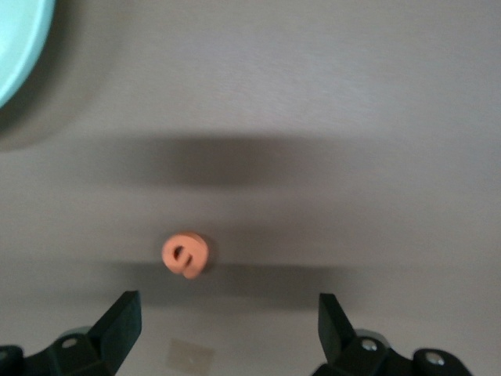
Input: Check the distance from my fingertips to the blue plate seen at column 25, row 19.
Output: 18.5 centimetres
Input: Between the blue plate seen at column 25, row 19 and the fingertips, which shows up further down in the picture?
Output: the fingertips
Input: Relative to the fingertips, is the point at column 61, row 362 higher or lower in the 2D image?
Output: lower
